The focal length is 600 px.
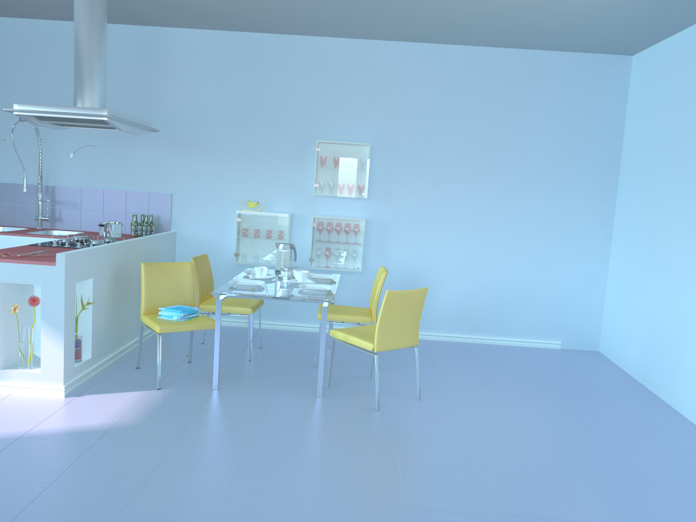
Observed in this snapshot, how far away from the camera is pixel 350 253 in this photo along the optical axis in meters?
5.05

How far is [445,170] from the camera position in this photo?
511cm

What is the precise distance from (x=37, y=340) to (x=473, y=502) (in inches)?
108

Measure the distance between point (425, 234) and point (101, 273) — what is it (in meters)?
2.63

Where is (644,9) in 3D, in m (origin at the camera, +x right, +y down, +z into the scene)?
(1.88, -1.59, 3.82)

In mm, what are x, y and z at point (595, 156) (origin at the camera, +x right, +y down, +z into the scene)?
(2082, -877, 5066)

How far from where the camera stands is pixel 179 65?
506 centimetres

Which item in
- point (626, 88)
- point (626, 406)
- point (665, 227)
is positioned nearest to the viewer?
point (626, 406)

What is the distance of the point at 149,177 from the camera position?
5175 millimetres

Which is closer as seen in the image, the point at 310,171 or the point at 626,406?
the point at 626,406

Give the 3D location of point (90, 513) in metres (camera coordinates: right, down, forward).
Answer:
(-0.94, 0.93, 2.21)

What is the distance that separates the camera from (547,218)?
513cm

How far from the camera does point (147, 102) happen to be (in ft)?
16.7

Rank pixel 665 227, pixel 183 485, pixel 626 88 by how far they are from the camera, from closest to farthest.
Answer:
pixel 183 485 < pixel 665 227 < pixel 626 88

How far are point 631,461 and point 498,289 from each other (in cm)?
235

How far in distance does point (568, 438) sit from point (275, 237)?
2793 mm

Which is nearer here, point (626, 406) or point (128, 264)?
point (626, 406)

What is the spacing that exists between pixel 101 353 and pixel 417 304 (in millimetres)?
2020

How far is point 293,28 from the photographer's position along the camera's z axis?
189 inches

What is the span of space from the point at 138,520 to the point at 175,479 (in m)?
0.32

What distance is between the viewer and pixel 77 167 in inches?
204

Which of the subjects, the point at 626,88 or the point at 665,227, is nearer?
the point at 665,227

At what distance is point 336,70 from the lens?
5038 millimetres
